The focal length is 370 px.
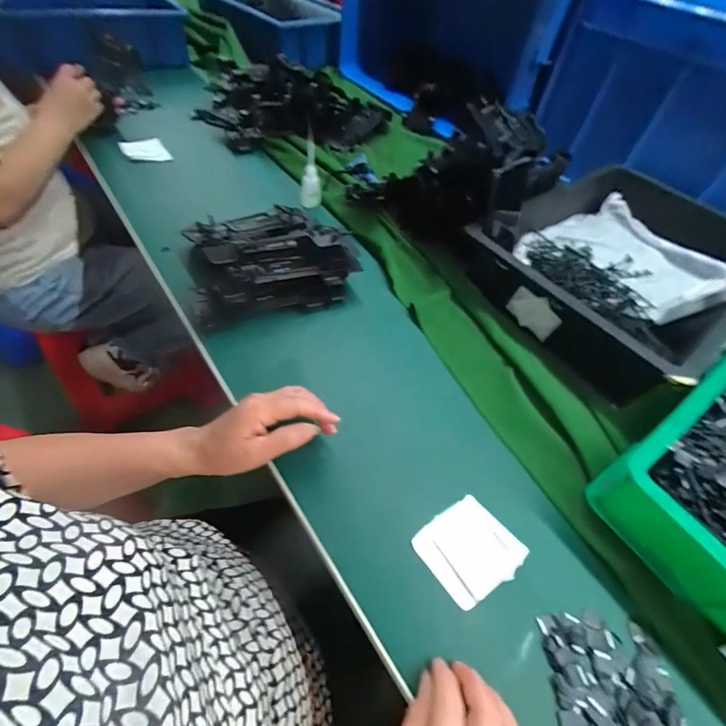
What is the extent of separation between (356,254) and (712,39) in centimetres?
60.8

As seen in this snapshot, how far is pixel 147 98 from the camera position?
87.3cm

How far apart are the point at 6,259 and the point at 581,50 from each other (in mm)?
1065

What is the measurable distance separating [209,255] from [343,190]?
0.28 metres

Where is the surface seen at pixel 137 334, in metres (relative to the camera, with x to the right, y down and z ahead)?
(-0.556, -0.070, 0.924)

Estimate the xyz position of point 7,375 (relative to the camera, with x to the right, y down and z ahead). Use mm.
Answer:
(-1221, 44, 1286)

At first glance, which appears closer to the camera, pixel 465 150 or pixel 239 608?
pixel 239 608

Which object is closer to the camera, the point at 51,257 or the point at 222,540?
the point at 222,540

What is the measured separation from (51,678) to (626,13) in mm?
951

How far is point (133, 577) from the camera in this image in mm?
220

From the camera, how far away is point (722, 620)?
1.018ft

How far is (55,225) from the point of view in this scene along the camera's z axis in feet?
2.30

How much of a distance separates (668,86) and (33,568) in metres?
0.96

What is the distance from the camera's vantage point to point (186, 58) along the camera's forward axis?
1095 millimetres

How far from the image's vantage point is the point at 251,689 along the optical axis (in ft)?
0.90

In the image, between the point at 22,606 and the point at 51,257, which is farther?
the point at 51,257

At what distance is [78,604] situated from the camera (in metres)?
0.20

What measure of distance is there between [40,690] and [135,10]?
1565 millimetres

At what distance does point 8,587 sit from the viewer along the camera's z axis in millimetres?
178

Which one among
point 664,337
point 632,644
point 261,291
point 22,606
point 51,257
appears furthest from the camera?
point 51,257

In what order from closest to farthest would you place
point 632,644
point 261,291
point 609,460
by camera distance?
point 632,644, point 609,460, point 261,291

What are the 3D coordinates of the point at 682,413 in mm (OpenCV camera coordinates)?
(306, 49, 359)

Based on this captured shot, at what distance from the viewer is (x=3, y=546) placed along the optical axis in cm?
19.3
